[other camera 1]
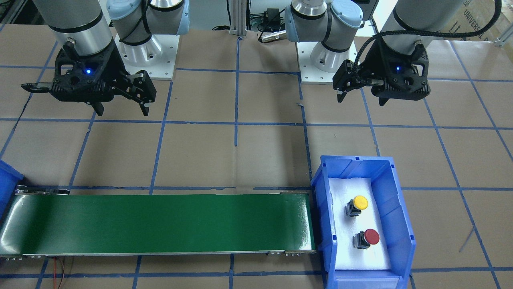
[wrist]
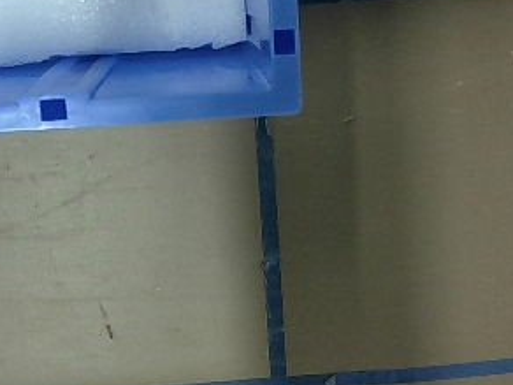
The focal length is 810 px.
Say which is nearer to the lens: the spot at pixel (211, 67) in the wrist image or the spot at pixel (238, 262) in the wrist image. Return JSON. {"value": "spot at pixel (211, 67) in the wrist image"}
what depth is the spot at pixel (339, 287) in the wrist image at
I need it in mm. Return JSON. {"value_mm": 505}
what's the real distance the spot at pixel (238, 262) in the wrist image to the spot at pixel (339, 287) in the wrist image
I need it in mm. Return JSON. {"value_mm": 64}
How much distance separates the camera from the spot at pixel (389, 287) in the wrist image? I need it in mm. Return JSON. {"value_mm": 507}
